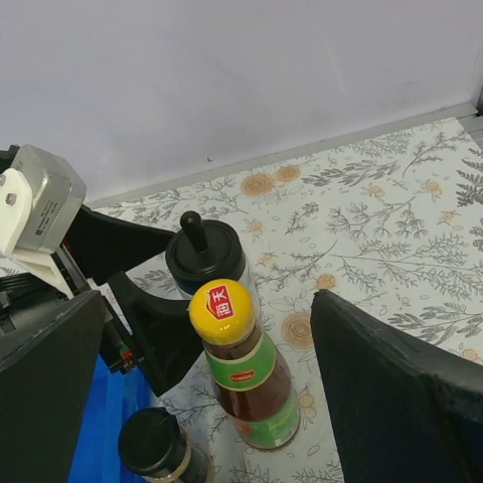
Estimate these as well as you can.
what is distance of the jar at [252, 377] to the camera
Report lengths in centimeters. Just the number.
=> 24.7
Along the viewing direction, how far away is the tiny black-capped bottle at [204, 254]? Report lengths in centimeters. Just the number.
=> 34.3
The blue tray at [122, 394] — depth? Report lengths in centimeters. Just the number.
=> 31.7
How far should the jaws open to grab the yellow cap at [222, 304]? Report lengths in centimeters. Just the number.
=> 3.1
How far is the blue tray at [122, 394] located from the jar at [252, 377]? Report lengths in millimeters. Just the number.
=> 117
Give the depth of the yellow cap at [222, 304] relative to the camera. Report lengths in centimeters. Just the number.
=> 21.8
